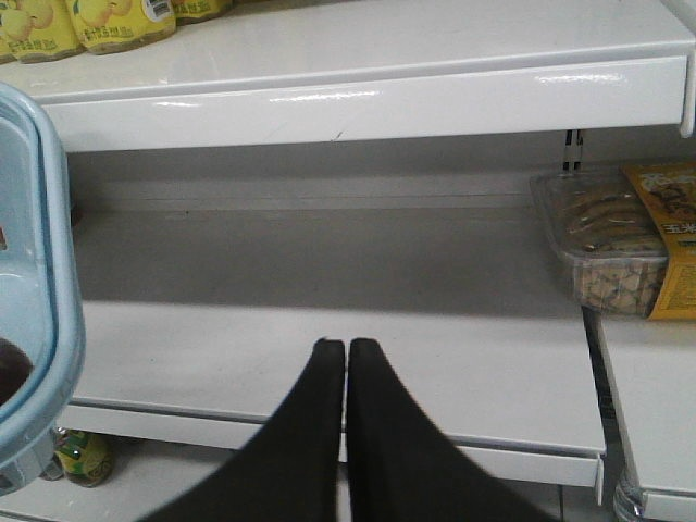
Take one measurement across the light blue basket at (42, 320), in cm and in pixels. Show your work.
Physical size ≈ 16.8 cm
Edge pixels: (42, 111), (42, 470)
Apparent size = 470 − 111 = 359 px
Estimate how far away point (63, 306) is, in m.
0.227
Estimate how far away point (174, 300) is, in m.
0.635
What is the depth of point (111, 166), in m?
0.800
